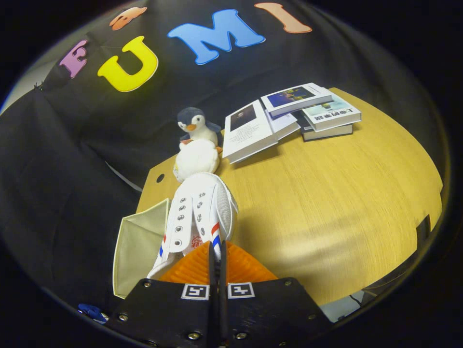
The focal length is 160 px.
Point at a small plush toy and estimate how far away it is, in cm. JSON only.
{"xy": [197, 160], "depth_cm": 49.2}
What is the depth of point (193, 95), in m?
0.632
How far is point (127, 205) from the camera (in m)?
0.965
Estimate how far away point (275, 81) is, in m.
0.556
